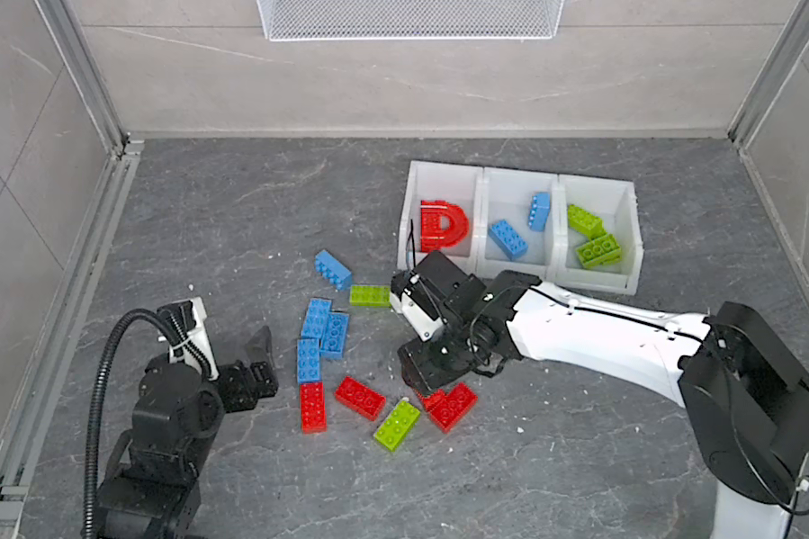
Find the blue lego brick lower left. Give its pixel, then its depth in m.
(310, 347), 0.939 m
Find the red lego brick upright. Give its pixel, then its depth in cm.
(313, 399), 89.4 cm
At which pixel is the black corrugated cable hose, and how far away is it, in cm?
(148, 314), 62.3 cm
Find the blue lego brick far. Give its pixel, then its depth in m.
(337, 273), 1.011 m
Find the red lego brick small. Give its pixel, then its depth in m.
(364, 399), 0.891 m
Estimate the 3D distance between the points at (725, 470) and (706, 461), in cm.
1.4
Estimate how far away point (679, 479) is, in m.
0.847
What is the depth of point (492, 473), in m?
0.848
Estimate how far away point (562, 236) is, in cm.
99.7
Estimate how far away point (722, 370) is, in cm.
47.8
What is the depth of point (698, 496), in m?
0.834
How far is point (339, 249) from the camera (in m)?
1.070
